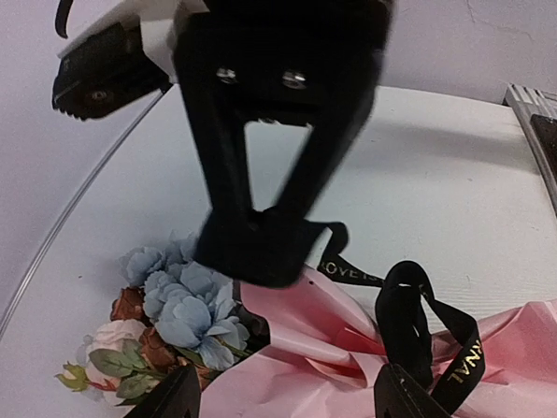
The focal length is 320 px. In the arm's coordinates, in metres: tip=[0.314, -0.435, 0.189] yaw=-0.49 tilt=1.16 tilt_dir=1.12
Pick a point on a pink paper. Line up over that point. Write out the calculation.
Pink paper: at (302, 393)
Going straight down, the gripper lands at: (309, 412)
Error right in the picture ≈ -0.004 m
Error up in the picture ≈ 0.012 m
Picture right, in the arm's axes = (cos(yaw), sin(yaw)) = (cos(-0.49), sin(-0.49)) = (0.882, -0.471)
Picture up, in the arm's axes = (-sin(yaw), cos(yaw)) = (0.471, 0.882)
Move = error right · picture right + error up · picture up = -0.004 · (0.882, -0.471) + 0.012 · (0.471, 0.882) = (0.002, 0.012) m
New position = tip + move = (0.314, -0.435) + (0.002, 0.012) = (0.316, -0.423) m
Distance to move = √(0.002² + 0.012²) = 0.012 m
Lined up already (within 0.02 m)? 0.012 < 0.02, so yes
